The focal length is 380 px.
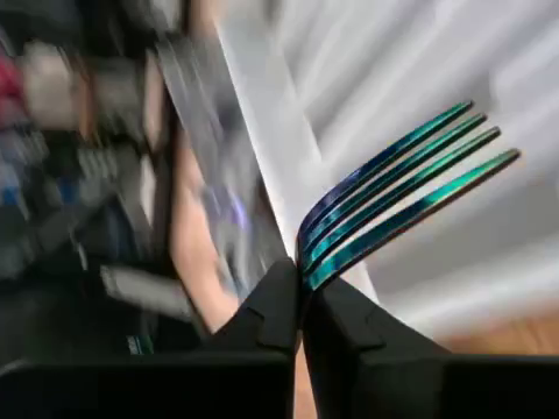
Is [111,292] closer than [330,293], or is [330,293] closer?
[330,293]

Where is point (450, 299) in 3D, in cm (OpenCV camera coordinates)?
(10.1, 5.4, 22.7)

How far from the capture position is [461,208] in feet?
0.71

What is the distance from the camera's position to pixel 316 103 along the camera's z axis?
31.4cm

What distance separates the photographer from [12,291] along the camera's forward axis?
54.9cm

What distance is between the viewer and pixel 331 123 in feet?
0.99

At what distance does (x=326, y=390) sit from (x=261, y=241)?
29.3cm

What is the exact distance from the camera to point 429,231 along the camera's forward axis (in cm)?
23.4

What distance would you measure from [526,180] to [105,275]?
613mm

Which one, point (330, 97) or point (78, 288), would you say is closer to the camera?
point (330, 97)

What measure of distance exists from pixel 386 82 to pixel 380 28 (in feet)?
0.12

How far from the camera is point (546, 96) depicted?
0.590 feet

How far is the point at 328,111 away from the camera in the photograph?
30.2 centimetres

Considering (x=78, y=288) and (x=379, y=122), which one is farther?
(x=78, y=288)

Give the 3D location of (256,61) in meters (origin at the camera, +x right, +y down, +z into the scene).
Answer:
(-0.021, -0.134, 0.339)

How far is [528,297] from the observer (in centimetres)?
19.3

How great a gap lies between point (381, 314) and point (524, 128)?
0.17 metres

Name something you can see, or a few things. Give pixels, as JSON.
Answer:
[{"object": "teal fork", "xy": [404, 191]}]
